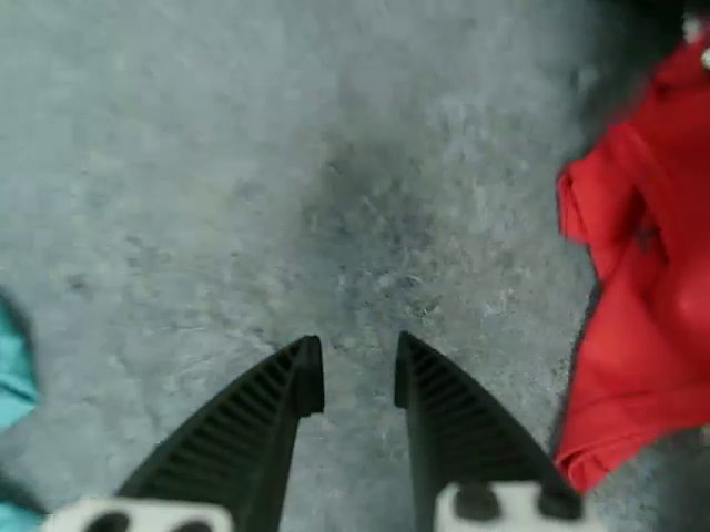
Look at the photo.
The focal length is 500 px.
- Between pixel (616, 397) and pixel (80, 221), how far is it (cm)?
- 26.8 cm
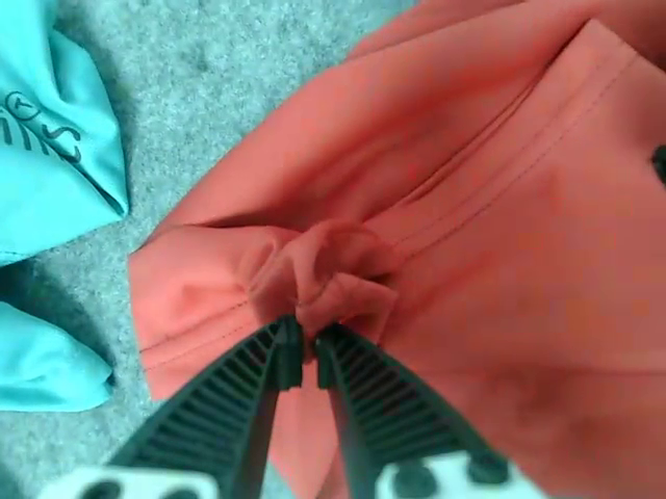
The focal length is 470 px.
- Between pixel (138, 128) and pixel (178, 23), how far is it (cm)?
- 4.1 cm
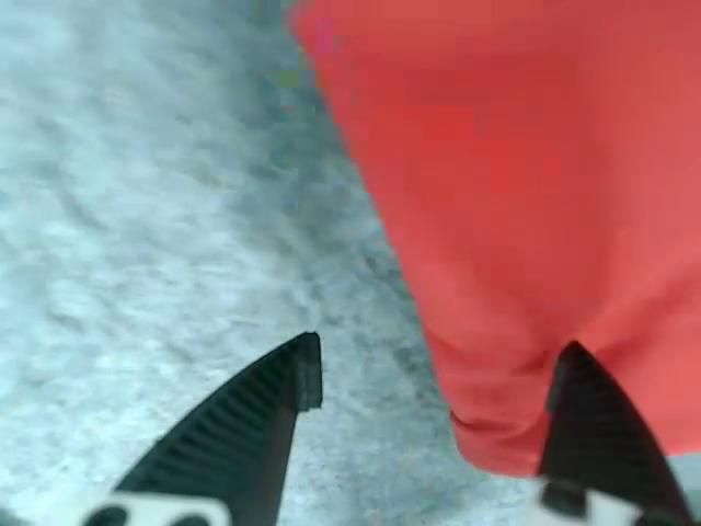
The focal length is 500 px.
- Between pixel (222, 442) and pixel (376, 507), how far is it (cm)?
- 17.7 cm
